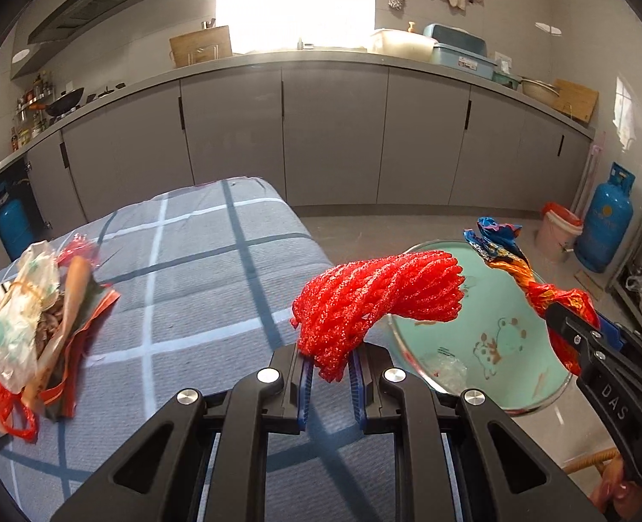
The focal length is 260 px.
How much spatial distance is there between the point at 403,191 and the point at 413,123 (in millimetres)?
342

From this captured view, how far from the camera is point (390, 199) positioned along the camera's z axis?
1235mm

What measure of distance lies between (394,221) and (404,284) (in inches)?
48.11

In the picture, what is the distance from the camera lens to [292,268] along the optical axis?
24.7 cm

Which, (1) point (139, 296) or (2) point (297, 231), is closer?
(1) point (139, 296)

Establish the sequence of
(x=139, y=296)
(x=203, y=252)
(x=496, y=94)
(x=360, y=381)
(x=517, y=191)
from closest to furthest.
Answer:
(x=360, y=381) < (x=139, y=296) < (x=203, y=252) < (x=496, y=94) < (x=517, y=191)

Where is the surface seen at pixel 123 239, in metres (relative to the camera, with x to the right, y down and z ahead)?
(-0.270, -0.029, 0.284)

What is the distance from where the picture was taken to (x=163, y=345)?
17.5 centimetres

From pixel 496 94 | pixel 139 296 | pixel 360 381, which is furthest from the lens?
pixel 496 94

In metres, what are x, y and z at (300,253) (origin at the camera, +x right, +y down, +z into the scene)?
(-0.021, -0.007, 0.265)

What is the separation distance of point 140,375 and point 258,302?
0.118m

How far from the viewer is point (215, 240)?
0.282 metres

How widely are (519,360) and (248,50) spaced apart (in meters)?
1.734

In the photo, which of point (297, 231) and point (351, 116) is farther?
point (351, 116)

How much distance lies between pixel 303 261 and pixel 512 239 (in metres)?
0.192

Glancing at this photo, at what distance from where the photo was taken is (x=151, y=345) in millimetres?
173

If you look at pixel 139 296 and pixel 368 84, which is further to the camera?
pixel 368 84

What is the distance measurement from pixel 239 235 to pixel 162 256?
95mm

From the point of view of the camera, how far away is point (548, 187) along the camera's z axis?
1.187m

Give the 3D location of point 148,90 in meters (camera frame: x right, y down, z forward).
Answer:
(-0.748, -0.728, 0.762)

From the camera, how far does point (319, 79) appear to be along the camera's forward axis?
85.5 cm

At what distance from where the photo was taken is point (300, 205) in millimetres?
1220

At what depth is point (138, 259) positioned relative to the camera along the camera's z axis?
25.6 centimetres
